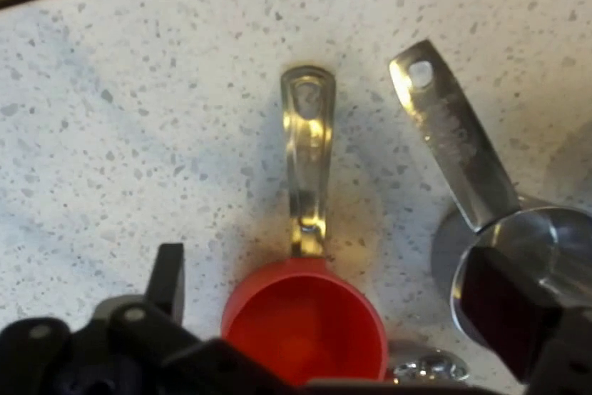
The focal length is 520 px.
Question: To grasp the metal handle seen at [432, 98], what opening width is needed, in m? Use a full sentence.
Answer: The real-world width of the metal handle seen at [432, 98] is close to 0.018 m.

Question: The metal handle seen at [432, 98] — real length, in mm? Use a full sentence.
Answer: The object referred to as the metal handle seen at [432, 98] is roughly 67 mm long.

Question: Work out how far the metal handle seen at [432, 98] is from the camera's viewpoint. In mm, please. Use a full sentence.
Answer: The range from the camera to the metal handle seen at [432, 98] is 172 mm.

